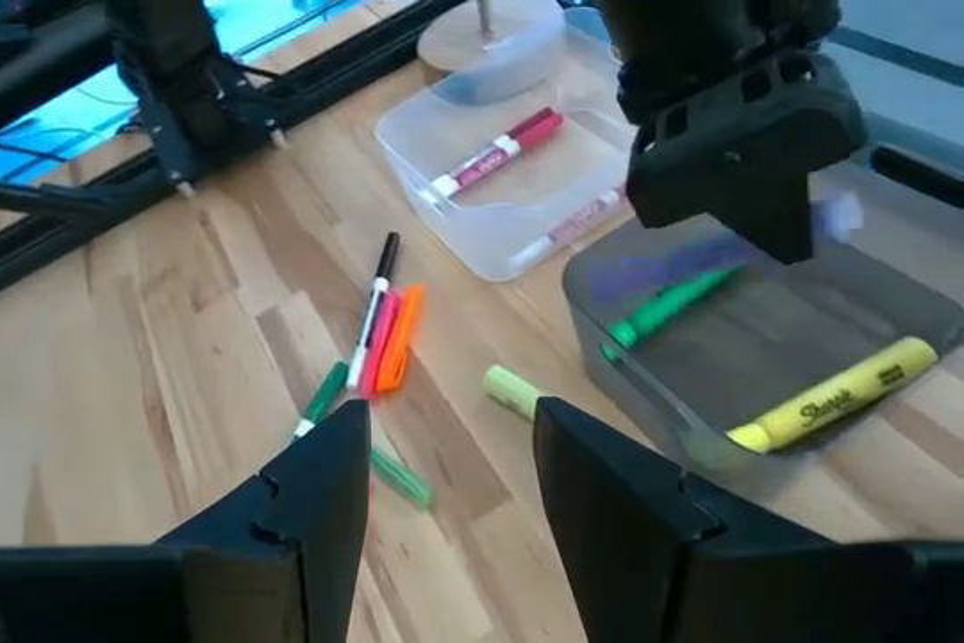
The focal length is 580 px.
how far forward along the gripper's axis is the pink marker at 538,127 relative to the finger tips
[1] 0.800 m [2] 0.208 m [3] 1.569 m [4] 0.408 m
[4] 0.408 m
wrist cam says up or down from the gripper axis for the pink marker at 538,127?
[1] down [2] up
[2] up
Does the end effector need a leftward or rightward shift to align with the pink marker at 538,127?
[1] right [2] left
[1] right
